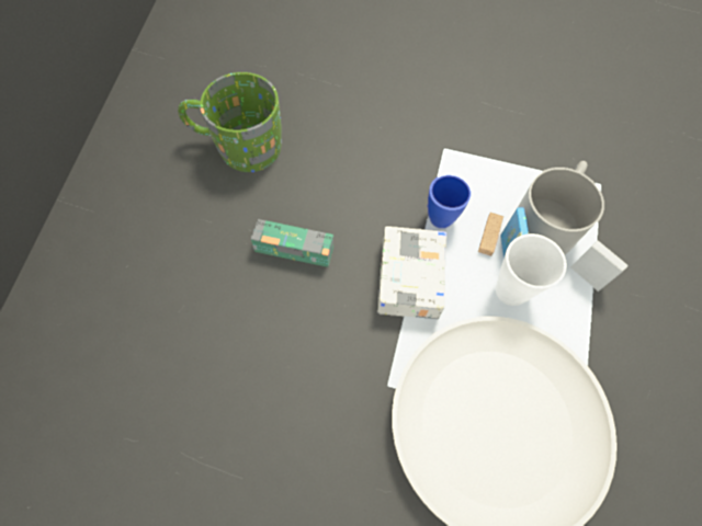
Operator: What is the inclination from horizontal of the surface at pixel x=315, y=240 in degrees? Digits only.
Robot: 0
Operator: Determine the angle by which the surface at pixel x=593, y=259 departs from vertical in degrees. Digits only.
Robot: 0
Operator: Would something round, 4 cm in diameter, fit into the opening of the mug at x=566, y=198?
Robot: Yes
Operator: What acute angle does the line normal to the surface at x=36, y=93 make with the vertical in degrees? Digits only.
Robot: 90
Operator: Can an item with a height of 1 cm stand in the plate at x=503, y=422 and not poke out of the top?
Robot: Yes
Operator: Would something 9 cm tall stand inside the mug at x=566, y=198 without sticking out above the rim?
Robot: No
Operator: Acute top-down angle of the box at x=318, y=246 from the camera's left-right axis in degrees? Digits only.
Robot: 13
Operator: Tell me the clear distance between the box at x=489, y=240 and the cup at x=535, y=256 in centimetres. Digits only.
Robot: 3
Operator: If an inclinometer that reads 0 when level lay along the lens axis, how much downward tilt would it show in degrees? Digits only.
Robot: 65
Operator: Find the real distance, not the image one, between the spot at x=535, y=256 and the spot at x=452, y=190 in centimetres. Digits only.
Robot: 13
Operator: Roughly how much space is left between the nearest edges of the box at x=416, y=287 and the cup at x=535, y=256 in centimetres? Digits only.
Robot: 6
